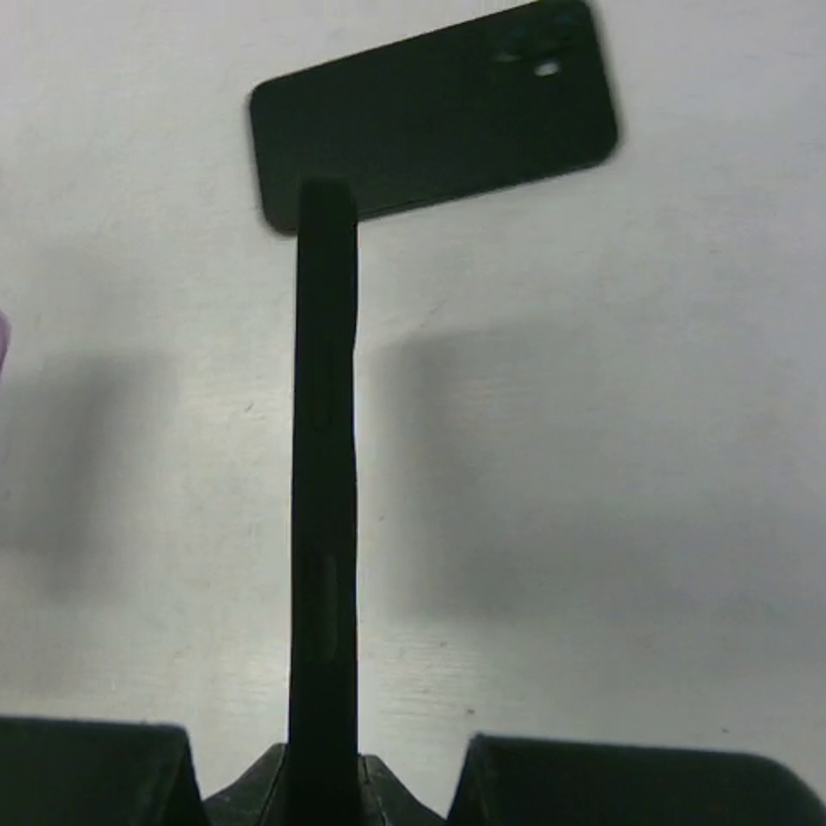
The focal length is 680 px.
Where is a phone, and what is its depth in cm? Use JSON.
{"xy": [493, 102], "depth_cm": 22.6}
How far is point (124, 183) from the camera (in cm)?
26.7
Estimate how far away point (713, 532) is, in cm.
24.5
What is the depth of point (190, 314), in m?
0.272
